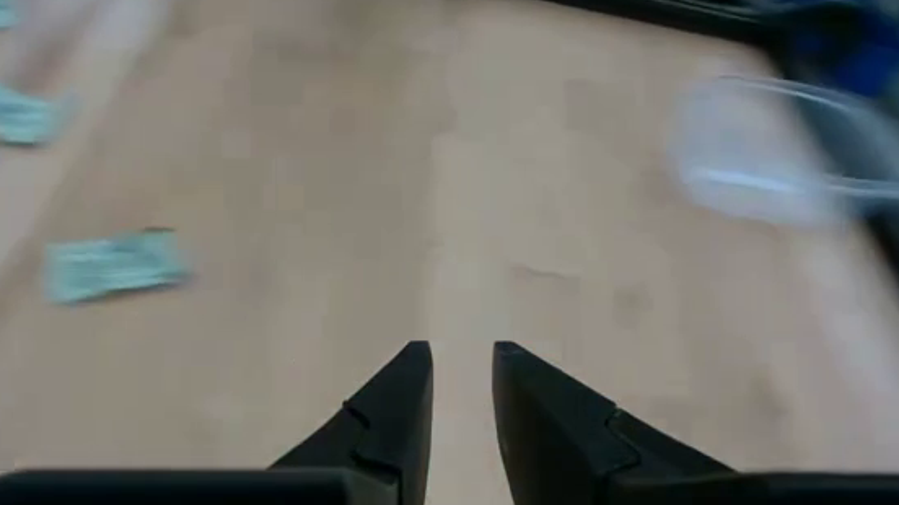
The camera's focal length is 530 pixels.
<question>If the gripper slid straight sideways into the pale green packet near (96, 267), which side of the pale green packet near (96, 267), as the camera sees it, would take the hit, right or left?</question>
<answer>right</answer>
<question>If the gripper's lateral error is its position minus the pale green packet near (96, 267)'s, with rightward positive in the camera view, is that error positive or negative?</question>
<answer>positive</answer>
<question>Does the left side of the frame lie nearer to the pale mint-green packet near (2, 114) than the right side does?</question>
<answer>yes</answer>
